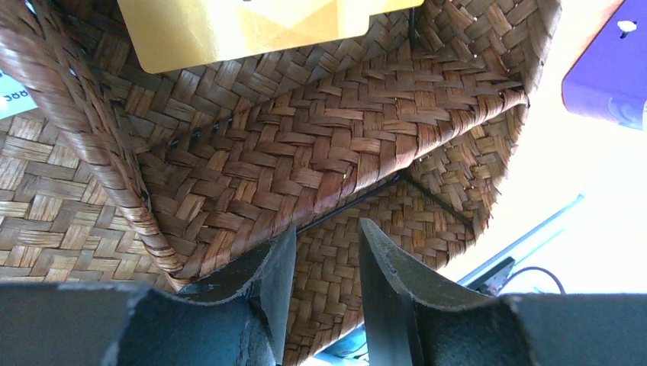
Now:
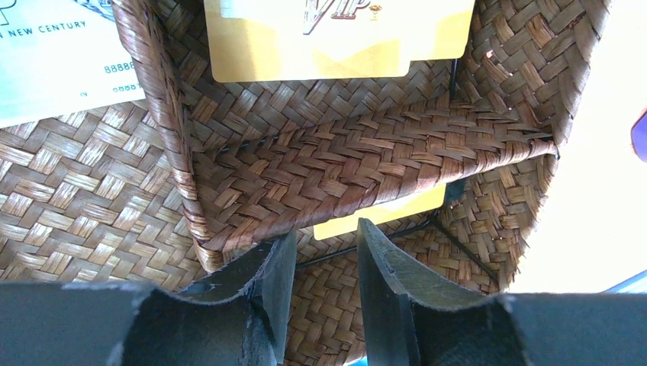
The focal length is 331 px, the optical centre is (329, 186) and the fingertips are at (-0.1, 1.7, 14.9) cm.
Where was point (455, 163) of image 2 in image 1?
[430, 129]
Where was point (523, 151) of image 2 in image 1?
[496, 105]
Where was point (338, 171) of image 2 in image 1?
[308, 155]
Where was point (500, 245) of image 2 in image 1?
[473, 194]
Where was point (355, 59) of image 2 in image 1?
[309, 23]
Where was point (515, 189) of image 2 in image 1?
[485, 139]
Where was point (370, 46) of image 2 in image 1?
[324, 5]
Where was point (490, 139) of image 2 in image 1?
[460, 95]
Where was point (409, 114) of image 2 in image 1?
[371, 73]
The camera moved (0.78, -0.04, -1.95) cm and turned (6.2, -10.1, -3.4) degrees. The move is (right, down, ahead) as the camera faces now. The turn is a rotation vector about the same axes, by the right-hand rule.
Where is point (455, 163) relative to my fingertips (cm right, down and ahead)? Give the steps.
Match in image 1: (430, 129)
Lens distortion: small
Corrected for the turn = (430, 129) rotated by (-6.2, 10.1, 3.4) degrees = (499, 171)
Disparity in x = 499 - 455 = 44 px
Pixels from centre = 499 - 329 = 170 px
Depth = (focal length * move right - pixels from centre * move ahead) / disparity = (331 * 0.78 - 170 * (-1.95)) / 44 = (258.18 - (-331.5)) / 44 = 589.68 / 44 = 13.4 cm
Right of the camera = (x - centre x) * depth / focal length = (455 - 329) * 13.4 / 331 = 5.1 cm
Down from the camera = (y - centre y) * depth / focal length = (163 - 186) * 13.4 / 331 = -0.9 cm
From the fingertips = (right, down, depth) - fingertips = (5.1, -0.9, 13.4) - (-0.1, 1.7, 14.9) = (5.2, -2.6, -1.5) cm
Is that point where the fingertips would close? no
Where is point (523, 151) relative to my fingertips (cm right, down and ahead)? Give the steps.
Match in image 1: (496, 105)
Lens distortion: small
Corrected for the turn = (496, 105) rotated by (-6.2, 10.1, 3.4) degrees = (577, 148)
Disparity in x = 577 - 523 = 54 px
Pixels from centre = 577 - 329 = 248 px
Depth = (focal length * move right - pixels from centre * move ahead) / disparity = (331 * 0.78 - 248 * (-1.95)) / 54 = (258.18 - (-483.6)) / 54 = 741.78 / 54 = 13.7 cm
Right of the camera = (x - centre x) * depth / focal length = (523 - 329) * 13.7 / 331 = 8.0 cm
Down from the camera = (y - centre y) * depth / focal length = (151 - 186) * 13.7 / 331 = -1.4 cm
From the fingertips = (right, down, depth) - fingertips = (8.0, -1.4, 13.7) - (-0.1, 1.7, 14.9) = (8.1, -3.1, -1.2) cm
Is that point where the fingertips would close? no
